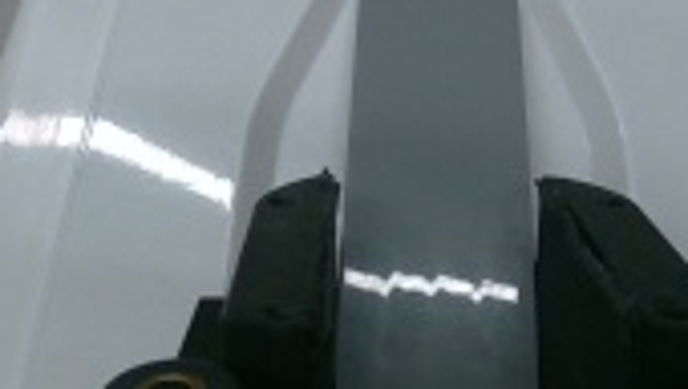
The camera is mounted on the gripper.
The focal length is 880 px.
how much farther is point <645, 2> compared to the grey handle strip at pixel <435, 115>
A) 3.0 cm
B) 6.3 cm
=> A
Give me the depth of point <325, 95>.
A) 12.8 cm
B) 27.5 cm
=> A
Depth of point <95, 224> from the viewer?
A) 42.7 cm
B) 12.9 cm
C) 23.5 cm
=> B
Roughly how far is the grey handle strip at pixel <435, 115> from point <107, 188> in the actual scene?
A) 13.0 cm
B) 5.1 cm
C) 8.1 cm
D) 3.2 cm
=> B
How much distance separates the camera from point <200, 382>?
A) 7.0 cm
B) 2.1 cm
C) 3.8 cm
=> A
